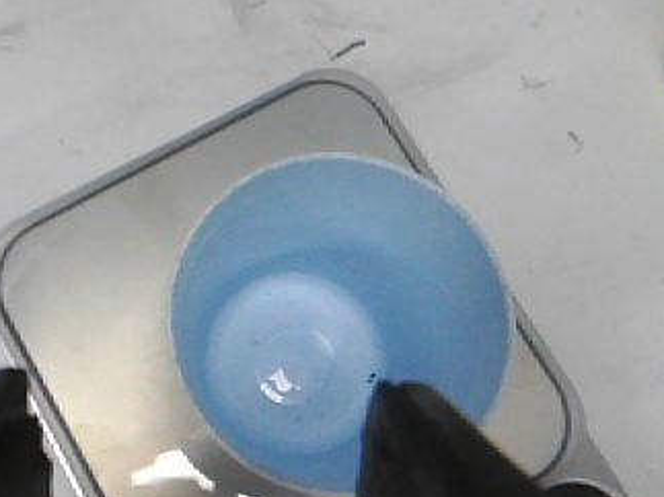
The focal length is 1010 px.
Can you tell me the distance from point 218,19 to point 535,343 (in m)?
0.159

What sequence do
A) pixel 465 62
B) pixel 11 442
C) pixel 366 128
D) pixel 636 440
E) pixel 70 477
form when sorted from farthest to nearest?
pixel 465 62, pixel 636 440, pixel 366 128, pixel 70 477, pixel 11 442

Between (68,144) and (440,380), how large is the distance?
0.163 metres

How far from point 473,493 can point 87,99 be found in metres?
0.280

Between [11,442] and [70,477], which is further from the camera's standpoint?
[70,477]

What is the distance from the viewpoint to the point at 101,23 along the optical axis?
0.354 meters

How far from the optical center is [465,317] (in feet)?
0.779

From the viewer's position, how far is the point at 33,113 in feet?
1.120

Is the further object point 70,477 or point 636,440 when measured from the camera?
point 636,440

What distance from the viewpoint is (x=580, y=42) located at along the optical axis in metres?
0.384

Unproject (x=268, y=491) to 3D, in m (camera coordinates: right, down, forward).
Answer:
(-0.018, 0.068, 0.286)

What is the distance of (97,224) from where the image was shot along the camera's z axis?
0.295 meters

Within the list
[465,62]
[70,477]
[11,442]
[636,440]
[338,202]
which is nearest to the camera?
[11,442]

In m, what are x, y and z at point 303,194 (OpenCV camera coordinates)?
(-0.007, -0.013, 0.236)

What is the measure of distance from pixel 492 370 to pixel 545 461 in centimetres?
9.0

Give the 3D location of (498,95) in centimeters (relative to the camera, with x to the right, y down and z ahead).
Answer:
(6.0, -5.6, 37.3)

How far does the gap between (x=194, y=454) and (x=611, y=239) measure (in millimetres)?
170

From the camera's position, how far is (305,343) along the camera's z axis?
293mm

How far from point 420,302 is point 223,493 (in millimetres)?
82

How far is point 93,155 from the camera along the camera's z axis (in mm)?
341

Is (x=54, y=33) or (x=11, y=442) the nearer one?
(x=11, y=442)

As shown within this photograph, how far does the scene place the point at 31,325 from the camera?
0.287m

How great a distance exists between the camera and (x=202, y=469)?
0.934ft
